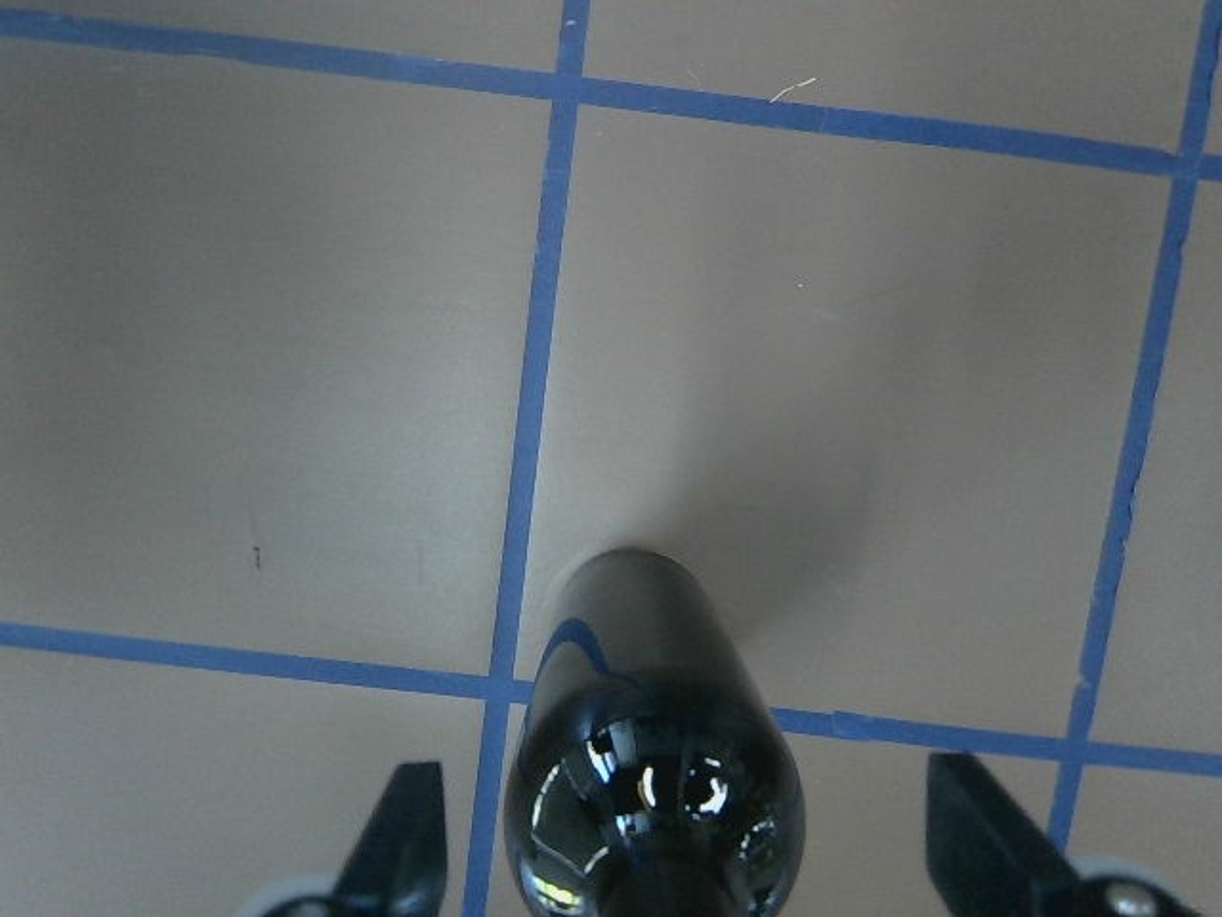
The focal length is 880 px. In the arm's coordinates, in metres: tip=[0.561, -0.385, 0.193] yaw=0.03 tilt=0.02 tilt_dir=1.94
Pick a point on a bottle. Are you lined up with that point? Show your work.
Bottle: at (655, 791)
Where the gripper would land: (670, 704)
Offset right in the picture ≈ -0.003 m
Offset up in the picture ≈ -0.015 m
Picture right, in the arm's axes = (cos(yaw), sin(yaw)) = (cos(0.03), sin(0.03)) = (1.000, 0.030)
Picture up, in the arm's axes = (-sin(yaw), cos(yaw)) = (-0.030, 1.000)
Move = offset right * picture right + offset up * picture up = -0.003 * (1.000, 0.030) + (-0.015) * (-0.030, 1.000) = (-0.003, -0.015) m
New position = tip + move = (0.561, -0.385) + (-0.003, -0.015) = (0.558, -0.400) m
Distance to move = sqrt((-0.003)^2 + (-0.015)^2) = 0.015 m
Lined up (within 0.02 m)? 0.015 < 0.02, so yes
